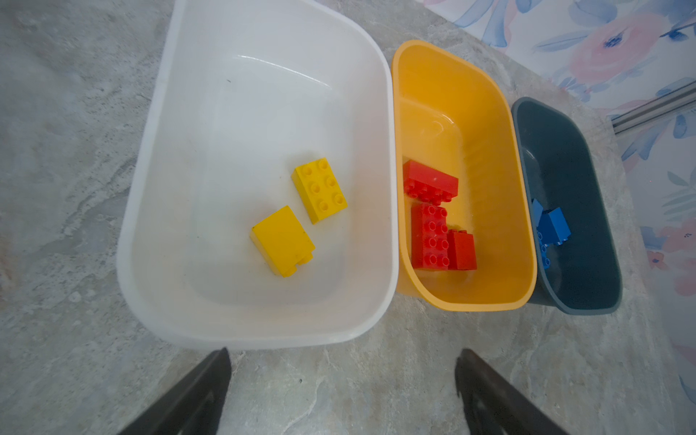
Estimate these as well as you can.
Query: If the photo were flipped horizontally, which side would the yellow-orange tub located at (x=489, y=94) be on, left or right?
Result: left
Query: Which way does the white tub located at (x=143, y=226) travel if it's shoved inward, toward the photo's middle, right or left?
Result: right
